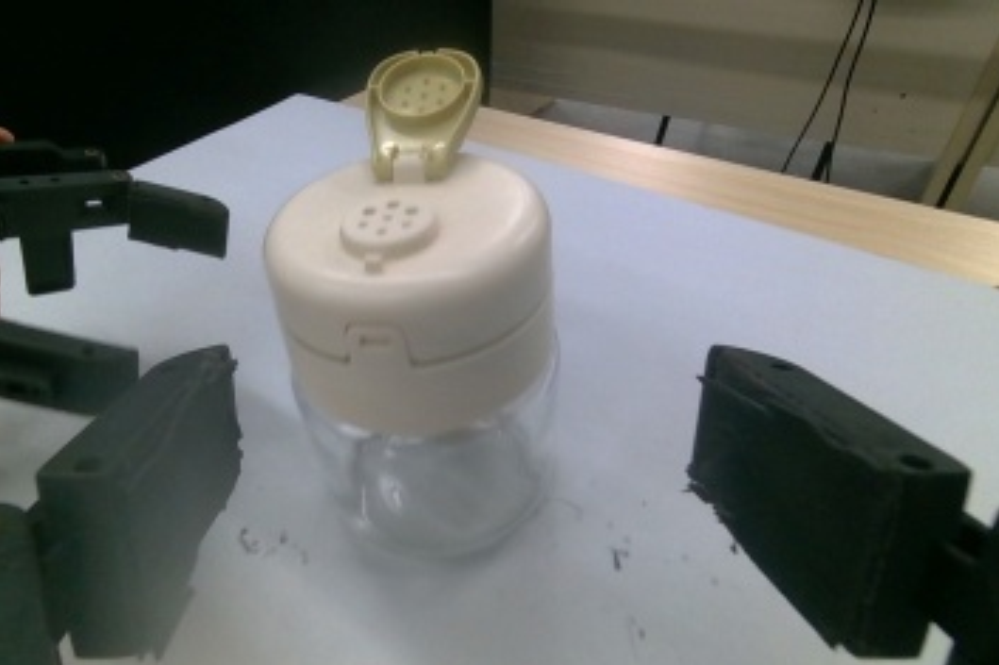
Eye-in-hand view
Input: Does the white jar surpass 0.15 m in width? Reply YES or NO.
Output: NO.
